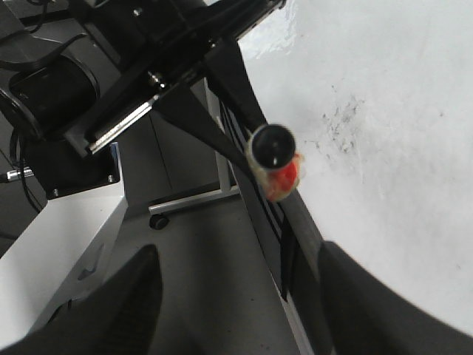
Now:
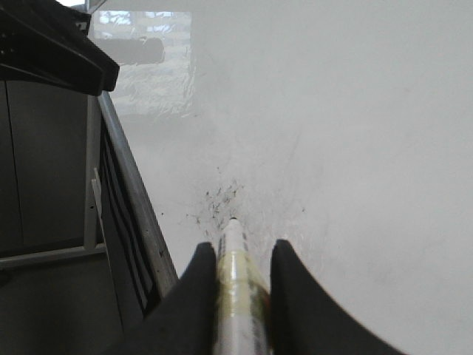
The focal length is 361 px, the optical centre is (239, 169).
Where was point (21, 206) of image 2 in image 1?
[165, 159]
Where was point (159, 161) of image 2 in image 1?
[270, 92]
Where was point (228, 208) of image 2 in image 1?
[348, 127]
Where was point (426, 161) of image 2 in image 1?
out of view
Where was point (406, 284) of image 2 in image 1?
out of view
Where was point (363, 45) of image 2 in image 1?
out of view
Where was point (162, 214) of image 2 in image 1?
hidden
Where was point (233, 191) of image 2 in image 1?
[353, 108]
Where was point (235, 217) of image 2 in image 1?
[358, 135]
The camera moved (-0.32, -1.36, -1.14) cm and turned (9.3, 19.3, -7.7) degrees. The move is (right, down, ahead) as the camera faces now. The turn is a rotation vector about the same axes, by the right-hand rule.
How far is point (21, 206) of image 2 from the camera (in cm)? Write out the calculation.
Same point in image 1: (165, 159)
Lens distortion: small
With the camera's turn undone = (165, 159) rotated by (-9.3, -19.3, 7.7) degrees = (20, 201)
Shift in y = 201 - 206 = -5 px, too small to triangulate
Estimated depth ~ 98.8 cm
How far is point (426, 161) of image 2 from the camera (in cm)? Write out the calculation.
Same point in image 1: out of view, so can't triangulate
Estimated depth ~ 25.4 cm
